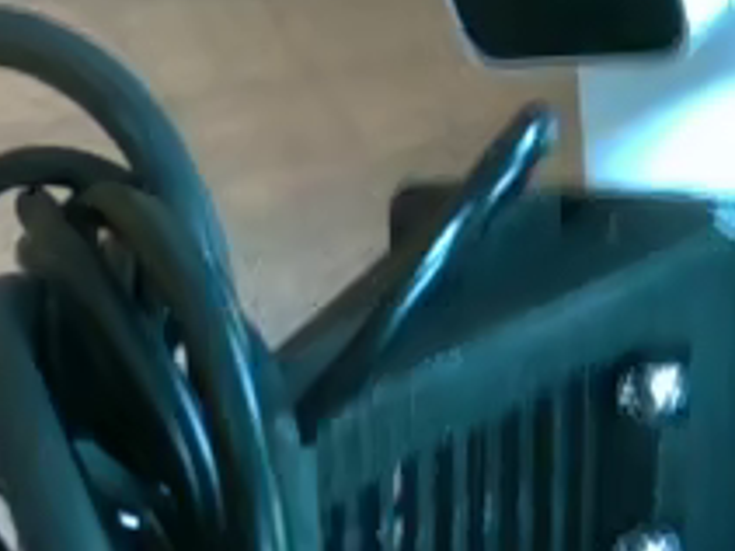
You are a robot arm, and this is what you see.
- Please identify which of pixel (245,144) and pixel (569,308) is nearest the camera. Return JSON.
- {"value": "pixel (569,308)"}
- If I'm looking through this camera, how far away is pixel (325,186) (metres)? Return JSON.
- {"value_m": 0.481}
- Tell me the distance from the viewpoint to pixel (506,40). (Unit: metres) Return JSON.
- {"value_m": 0.176}
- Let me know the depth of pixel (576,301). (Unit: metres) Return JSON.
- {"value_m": 0.127}
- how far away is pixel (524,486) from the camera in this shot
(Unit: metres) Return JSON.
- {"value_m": 0.127}
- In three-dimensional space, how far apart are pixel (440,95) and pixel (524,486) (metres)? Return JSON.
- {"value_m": 0.474}
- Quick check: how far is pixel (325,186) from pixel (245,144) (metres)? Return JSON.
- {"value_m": 0.041}
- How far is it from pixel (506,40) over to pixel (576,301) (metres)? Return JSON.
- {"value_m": 0.062}
